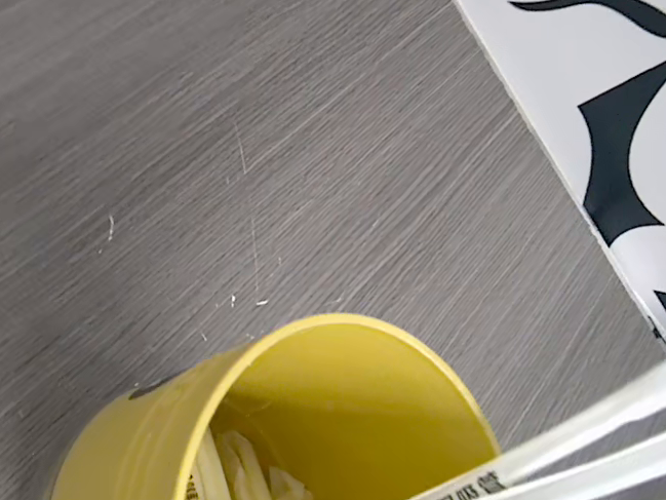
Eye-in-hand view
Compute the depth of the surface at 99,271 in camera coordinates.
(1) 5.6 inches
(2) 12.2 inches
(2) 12.2 inches
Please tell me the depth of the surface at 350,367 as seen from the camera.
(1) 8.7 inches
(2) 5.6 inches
(1) 8.7 inches
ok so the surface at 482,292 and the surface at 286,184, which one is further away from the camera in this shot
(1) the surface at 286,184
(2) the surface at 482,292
(2) the surface at 482,292
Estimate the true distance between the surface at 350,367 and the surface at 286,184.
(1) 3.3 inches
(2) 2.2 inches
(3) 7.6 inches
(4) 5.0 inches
(3) 7.6 inches
